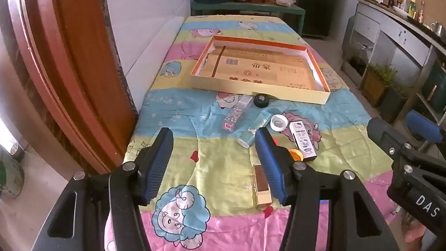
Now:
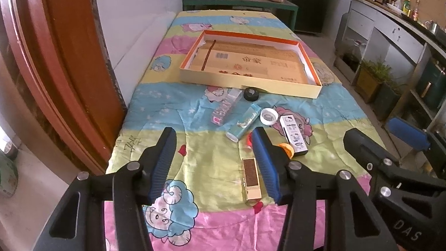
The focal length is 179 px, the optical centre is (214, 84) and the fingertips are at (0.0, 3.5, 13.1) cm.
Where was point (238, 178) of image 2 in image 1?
[249, 183]
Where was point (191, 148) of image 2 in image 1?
[203, 154]
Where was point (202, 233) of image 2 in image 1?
[214, 237]
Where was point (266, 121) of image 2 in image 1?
[276, 127]
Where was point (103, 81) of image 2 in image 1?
[115, 87]
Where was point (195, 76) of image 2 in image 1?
[205, 82]
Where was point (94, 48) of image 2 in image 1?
[106, 55]
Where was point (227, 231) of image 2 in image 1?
[238, 235]
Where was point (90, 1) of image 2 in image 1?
[101, 8]
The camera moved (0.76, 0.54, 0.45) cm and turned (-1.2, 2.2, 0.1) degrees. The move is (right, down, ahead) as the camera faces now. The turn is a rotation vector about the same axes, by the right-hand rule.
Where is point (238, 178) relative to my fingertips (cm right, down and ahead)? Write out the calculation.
Match in image 1: (249, 183)
Lens distortion: too large to triangulate
Depth ≈ 21.3 cm
Right of the camera ≈ 3.3 cm
Down from the camera ≈ 12.5 cm
From the fingertips = (right, down, depth) - fingertips = (3.3, 12.5, 21.3) - (0.0, 3.5, 13.1) = (3.3, 9.0, 8.2) cm
Between the fingers? no
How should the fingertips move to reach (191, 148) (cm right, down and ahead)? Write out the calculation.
Match in image 1: (203, 154)
Lens distortion: small
Corrected for the turn = (203, 154) rotated by (1.2, -2.2, -0.1) degrees = (196, 150)
Parallax in x = 196 - 191 = 5 px, too small to triangulate
Depth ≈ 24.7 cm
Right of the camera ≈ -3.3 cm
Down from the camera ≈ 9.2 cm
From the fingertips = (right, down, depth) - fingertips = (-3.3, 9.2, 24.7) - (0.0, 3.5, 13.1) = (-3.3, 5.7, 11.6) cm
Between the fingers? no
